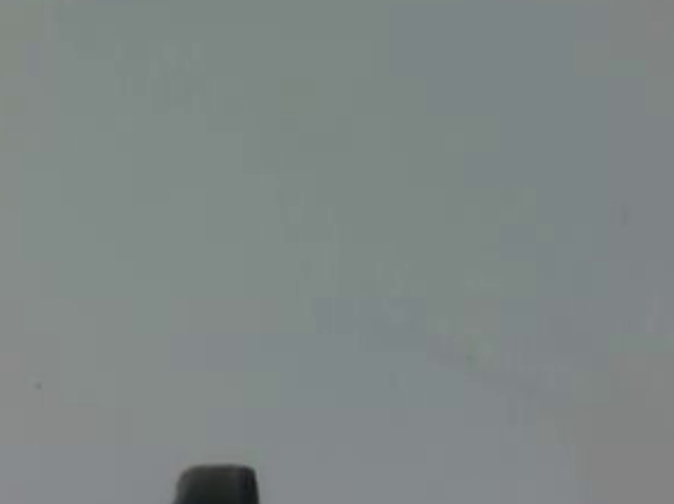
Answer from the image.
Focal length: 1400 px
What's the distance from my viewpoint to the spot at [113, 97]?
52.6 cm

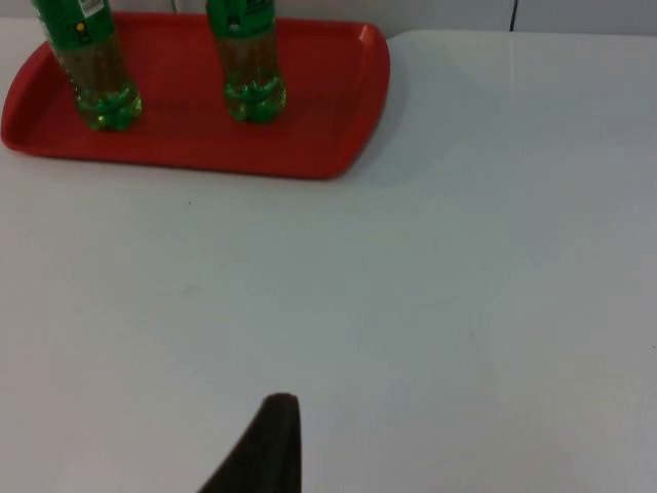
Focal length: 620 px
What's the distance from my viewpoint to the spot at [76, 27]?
54.6 cm

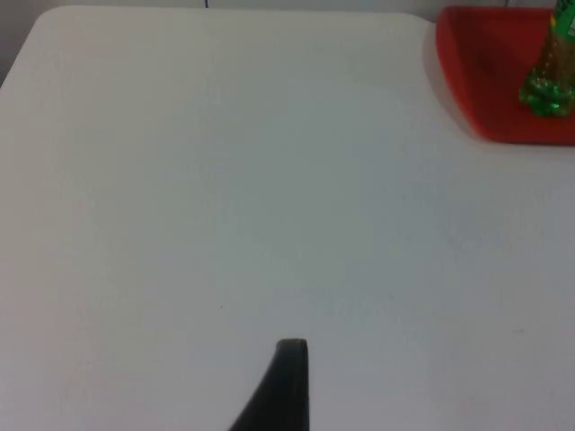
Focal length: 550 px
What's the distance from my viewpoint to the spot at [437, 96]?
63.8 cm

